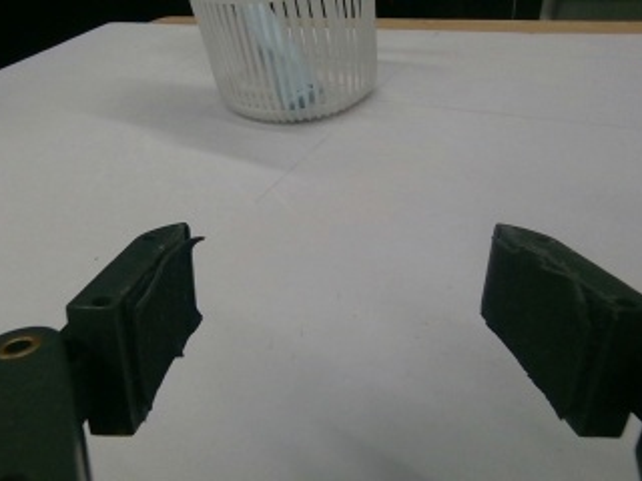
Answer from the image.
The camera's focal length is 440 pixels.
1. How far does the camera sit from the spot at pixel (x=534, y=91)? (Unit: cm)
~29.9 cm
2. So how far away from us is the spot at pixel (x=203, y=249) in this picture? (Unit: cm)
~21.6 cm
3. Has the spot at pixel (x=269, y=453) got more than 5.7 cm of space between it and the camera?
yes
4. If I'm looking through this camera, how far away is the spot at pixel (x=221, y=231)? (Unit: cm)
~22.5 cm
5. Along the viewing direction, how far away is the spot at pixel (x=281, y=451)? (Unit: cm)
~13.8 cm
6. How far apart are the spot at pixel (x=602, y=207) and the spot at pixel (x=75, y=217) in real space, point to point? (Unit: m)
~0.279 m
